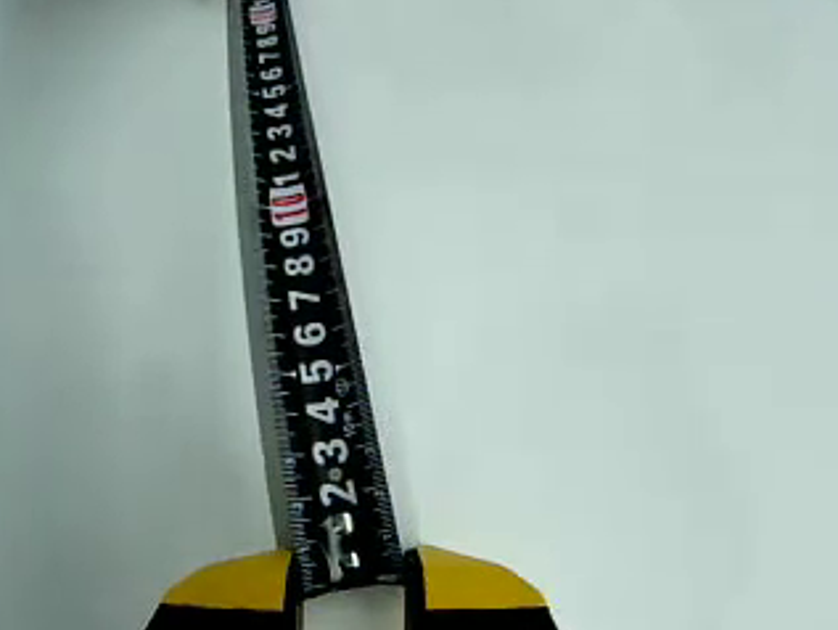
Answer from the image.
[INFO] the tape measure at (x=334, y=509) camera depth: 0.120 meters.
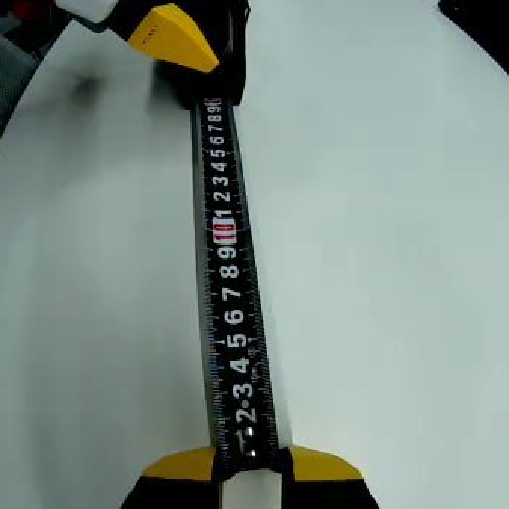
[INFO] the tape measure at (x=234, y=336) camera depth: 0.120 meters.
